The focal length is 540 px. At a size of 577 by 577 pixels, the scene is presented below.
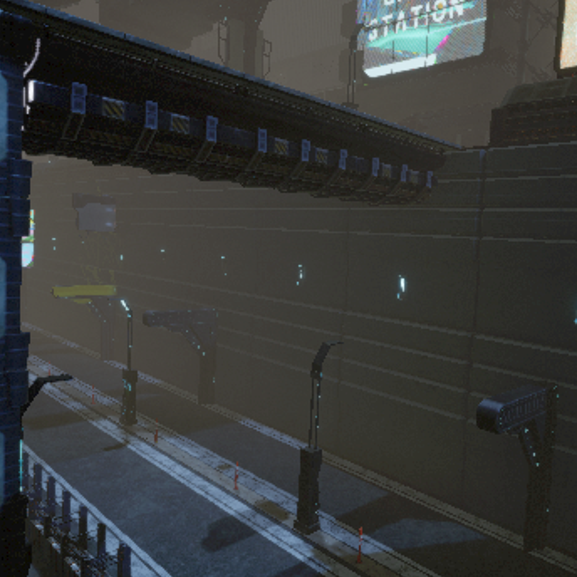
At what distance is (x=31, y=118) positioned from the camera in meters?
10.4

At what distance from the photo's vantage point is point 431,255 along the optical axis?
1792 centimetres

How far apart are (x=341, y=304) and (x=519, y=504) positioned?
9864 millimetres

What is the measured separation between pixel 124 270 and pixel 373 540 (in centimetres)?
2700

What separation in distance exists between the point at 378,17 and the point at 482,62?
7.82m

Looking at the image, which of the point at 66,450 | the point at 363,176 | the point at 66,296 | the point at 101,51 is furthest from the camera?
the point at 66,296

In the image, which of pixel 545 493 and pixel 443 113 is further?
pixel 443 113

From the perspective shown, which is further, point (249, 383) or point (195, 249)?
point (195, 249)

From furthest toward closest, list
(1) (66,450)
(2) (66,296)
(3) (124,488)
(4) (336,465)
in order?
(2) (66,296), (1) (66,450), (4) (336,465), (3) (124,488)

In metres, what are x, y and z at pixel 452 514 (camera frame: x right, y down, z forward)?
(5.42, 7.42, 16.98)

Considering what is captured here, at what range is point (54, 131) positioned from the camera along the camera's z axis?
10729mm

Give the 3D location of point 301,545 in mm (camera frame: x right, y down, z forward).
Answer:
(466, 7318, 15448)

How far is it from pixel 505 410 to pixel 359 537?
17.7 ft

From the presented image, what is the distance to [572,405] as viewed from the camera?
14.2 meters

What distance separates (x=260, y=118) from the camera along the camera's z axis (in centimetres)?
1286

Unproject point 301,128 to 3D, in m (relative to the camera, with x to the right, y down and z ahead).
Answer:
(0.41, -4.02, 13.60)

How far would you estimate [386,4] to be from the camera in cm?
3264

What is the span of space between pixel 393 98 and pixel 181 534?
2682 centimetres

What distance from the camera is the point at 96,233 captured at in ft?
133

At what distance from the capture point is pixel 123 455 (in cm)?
2211

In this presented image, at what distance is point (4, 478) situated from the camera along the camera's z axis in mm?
10471

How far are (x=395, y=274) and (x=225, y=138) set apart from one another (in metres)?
9.25

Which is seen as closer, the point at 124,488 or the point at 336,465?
the point at 124,488
